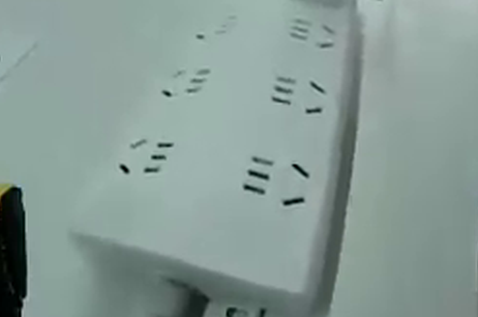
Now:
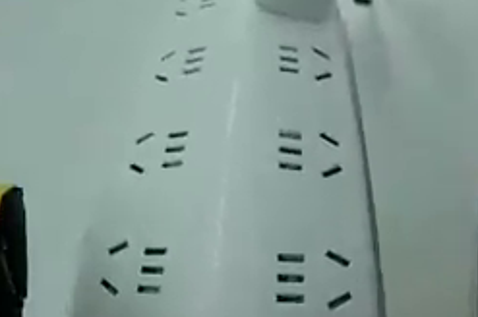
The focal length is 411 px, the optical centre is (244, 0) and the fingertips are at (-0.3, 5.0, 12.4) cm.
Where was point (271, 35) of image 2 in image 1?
[290, 12]
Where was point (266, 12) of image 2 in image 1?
out of view
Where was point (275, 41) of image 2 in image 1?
[292, 16]
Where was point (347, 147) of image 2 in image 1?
[330, 95]
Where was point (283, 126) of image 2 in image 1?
[281, 73]
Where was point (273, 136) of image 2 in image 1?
[272, 79]
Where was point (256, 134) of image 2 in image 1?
[260, 76]
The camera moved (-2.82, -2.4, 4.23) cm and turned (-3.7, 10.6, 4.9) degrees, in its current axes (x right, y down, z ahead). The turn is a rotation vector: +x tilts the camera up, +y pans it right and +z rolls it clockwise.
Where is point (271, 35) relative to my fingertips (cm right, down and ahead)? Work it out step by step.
Match in image 1: (290, 12)
Lens distortion: small
With the camera's turn undone = (290, 12) rotated by (3.7, -10.6, -4.9) degrees = (214, -15)
Parallax in x = 214 - 271 = -57 px
Pixels from centre = 214 - 244 = -30 px
Depth = (focal length * move right - pixels from centre * move ahead) / parallax = (411 * (-2.82) - (-30) * 4.23) / (-57) = (-1159.02 - (-126.9)) / (-57) = -1032.12 / (-57) = 18.1 cm
Right of the camera = (x - centre x) * depth / focal length = (271 - 244) * 18.1 / 411 = 1.2 cm
Down from the camera = (y - centre y) * depth / focal length = (35 - 0) * 18.1 / 411 = 1.5 cm
Offset = (right, down, depth) - fingertips = (1.2, 1.5, 18.1) - (-0.3, 5.0, 12.4) = (1.5, -3.5, 5.7) cm
Between the fingers? no
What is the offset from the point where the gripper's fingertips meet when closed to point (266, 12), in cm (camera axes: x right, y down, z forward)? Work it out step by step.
Match in image 1: out of view, so can't triangulate
Depth by eye: about 19.5 cm
Right of the camera = (x - centre x) * depth / focal length = (266 - 244) * 19.5 / 411 = 1.0 cm
Down from the camera = (y - centre y) * depth / focal length = (12 - 0) * 19.5 / 411 = 0.6 cm
Offset = (right, down, depth) - fingertips = (1.0, 0.6, 19.5) - (-0.3, 5.0, 12.4) = (1.3, -4.4, 7.1) cm
Between the fingers? no
